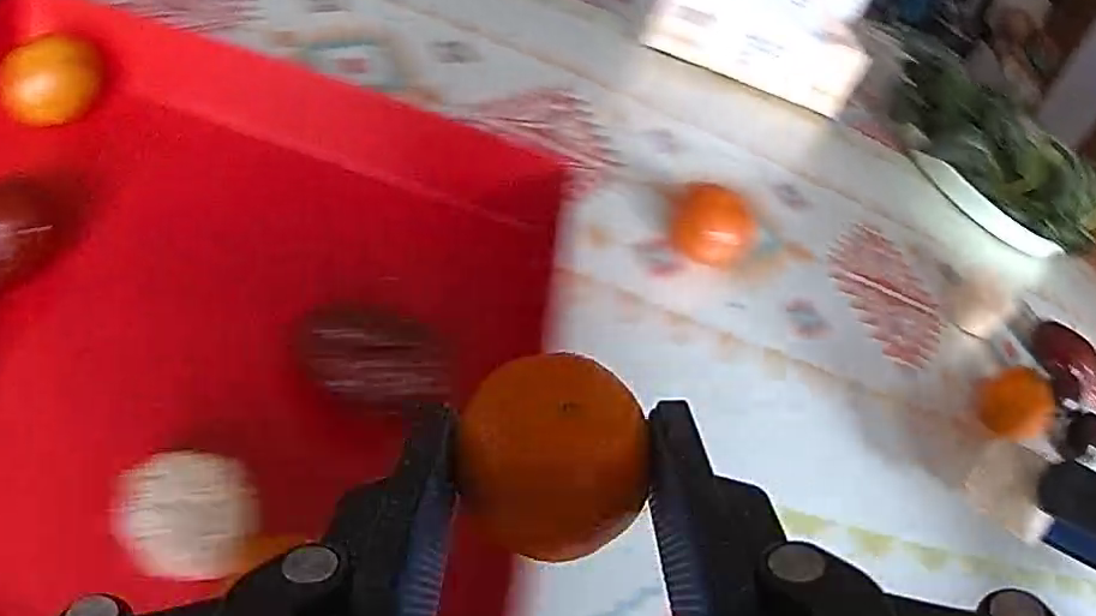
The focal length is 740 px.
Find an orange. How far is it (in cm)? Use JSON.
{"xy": [552, 436], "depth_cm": 10.4}
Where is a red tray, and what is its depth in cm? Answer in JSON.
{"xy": [252, 192], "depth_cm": 23.7}
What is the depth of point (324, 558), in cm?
7.5
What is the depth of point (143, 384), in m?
0.174
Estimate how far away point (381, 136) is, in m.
0.253
